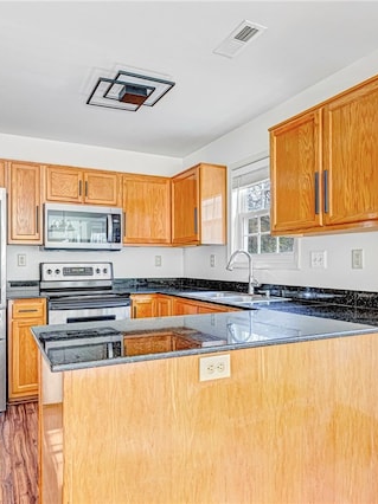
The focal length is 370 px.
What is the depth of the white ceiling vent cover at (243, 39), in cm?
209.4
